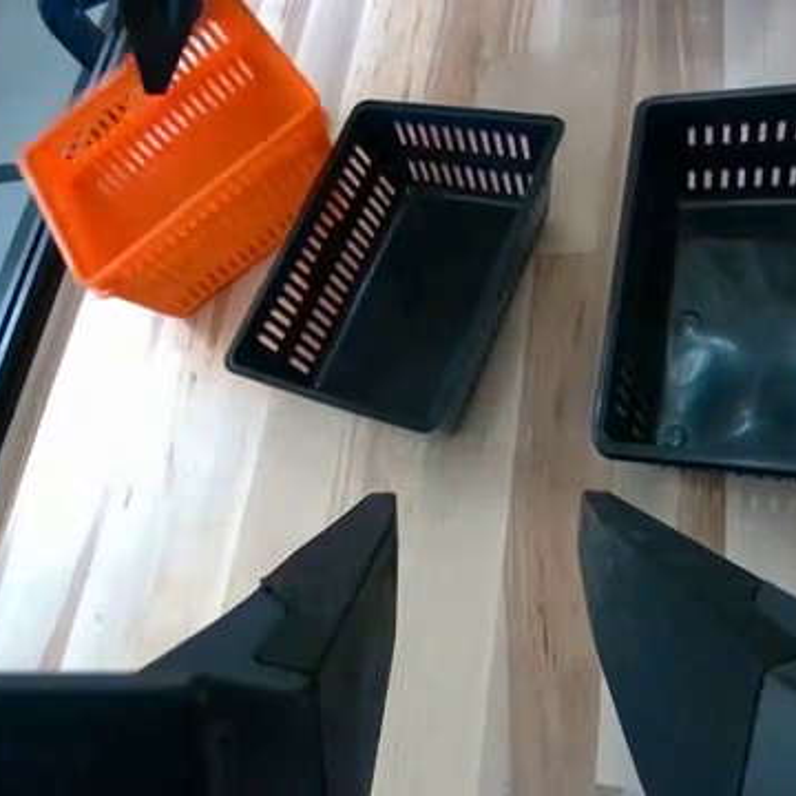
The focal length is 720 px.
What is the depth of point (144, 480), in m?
0.386
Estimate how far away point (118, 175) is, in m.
0.460
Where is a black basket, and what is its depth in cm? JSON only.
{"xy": [788, 343], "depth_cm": 29.5}
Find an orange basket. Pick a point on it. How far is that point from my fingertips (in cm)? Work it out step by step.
Where the fingertips would meet: pixel (498, 530), depth ≈ 11.0 cm
Orange basket: pixel (169, 177), depth ≈ 46.2 cm
Ahead = object depth − fingertip depth = 46.2 − 11.0 = 35.2 cm
Right of the fingertips ≈ -18.1 cm
Down from the fingertips ≈ -16.6 cm
Straight-line distance = √(ahead² + right² + down²) = √(35.2² + (-18.1)² + (-16.6)²) = 42.9 cm
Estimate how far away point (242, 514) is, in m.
0.357
